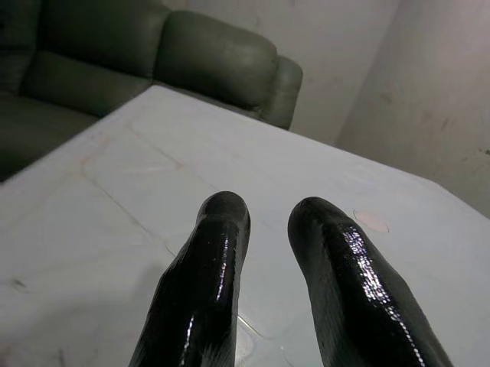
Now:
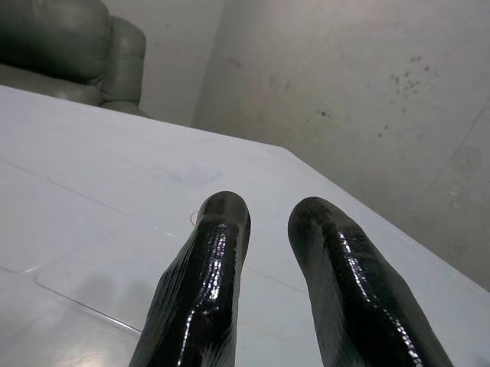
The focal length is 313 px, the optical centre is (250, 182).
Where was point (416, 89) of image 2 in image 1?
out of view
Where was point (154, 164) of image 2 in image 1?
[320, 173]
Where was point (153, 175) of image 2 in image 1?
[321, 181]
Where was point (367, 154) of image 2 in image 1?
out of view
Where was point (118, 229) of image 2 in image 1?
hidden
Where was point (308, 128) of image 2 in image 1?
[465, 166]
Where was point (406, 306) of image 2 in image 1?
on the gripper
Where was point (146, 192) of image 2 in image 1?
[319, 191]
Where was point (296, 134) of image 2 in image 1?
[449, 172]
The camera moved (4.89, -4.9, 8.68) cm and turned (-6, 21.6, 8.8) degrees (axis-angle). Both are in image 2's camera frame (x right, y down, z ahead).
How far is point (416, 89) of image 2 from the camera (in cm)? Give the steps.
Match in image 1: out of view, so can't triangulate
Estimated depth ≈ 75.6 cm
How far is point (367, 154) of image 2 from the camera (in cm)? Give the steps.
Match in image 1: out of view, so can't triangulate
Estimated depth ≈ 82.4 cm
